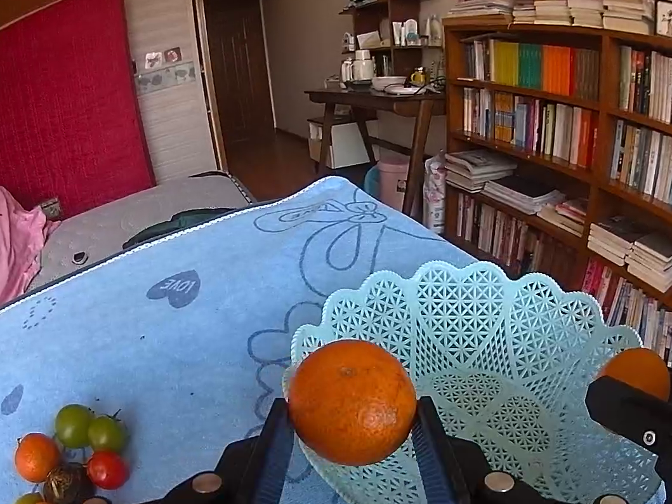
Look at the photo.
Q1. In this image, would the pale green lattice basket located at x=483, y=296 be right or left of the rough-skinned orange located at x=352, y=397?
A1. right

Q2. How must the pale green lattice basket located at x=483, y=296 translate in the camera frame (left/right, up/down, forward/back) to arrive where the blue towel located at x=165, y=347 is?
A2. 264 mm left, 44 mm down and 33 mm forward

Q3. With the camera as the reference point, is the blue towel located at x=165, y=347 farther or closer than the rough-skinned orange located at x=352, y=397?
A3. farther

Q4. Vertically in the image, from the rough-skinned orange located at x=352, y=397 to the pale green lattice basket located at x=483, y=296: up or down?
A4. up

Q5. Is the width of the rough-skinned orange located at x=352, y=397 too great for fingers that open to 70 mm? (Y/N)
A5. N

